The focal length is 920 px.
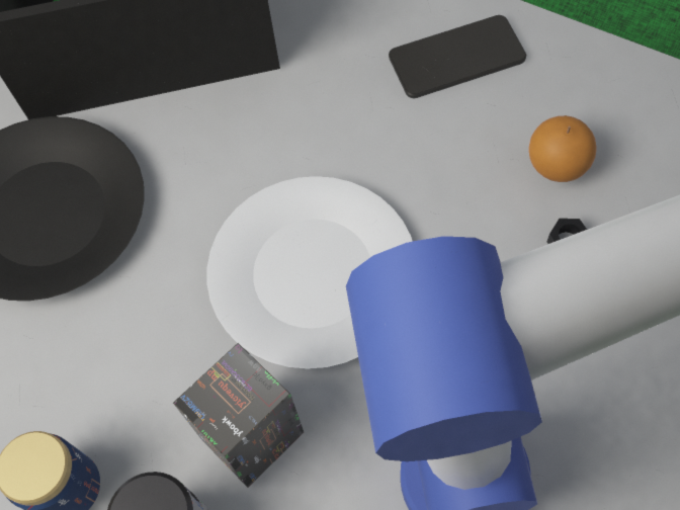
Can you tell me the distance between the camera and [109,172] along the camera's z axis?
1044 mm

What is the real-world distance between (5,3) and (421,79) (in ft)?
1.58

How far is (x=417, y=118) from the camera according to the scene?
1066 mm

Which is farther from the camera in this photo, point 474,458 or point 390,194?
point 390,194

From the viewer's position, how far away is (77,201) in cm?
103.6

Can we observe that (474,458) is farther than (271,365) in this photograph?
No

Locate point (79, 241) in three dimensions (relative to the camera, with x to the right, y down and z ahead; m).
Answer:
(-0.285, -0.015, 1.015)

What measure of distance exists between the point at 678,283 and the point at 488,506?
287 mm

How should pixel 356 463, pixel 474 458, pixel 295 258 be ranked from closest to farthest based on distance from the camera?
pixel 474 458
pixel 356 463
pixel 295 258

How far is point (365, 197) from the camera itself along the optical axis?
1009mm

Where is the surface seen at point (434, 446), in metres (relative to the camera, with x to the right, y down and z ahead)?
(0.053, 0.108, 0.513)

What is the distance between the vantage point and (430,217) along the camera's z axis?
1.01 meters

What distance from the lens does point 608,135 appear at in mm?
1044

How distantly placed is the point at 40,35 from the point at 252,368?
435 mm

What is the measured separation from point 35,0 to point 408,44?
47.1 cm

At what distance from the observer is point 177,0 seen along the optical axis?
3.168 ft

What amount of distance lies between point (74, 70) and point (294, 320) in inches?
14.70

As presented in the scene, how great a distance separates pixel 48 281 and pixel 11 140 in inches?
7.35

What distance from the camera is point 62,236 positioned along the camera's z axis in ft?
3.34

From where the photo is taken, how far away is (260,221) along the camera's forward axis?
39.65 inches

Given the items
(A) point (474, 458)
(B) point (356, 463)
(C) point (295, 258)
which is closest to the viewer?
(A) point (474, 458)

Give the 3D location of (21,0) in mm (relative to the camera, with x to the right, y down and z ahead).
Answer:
(-390, -312, 1141)
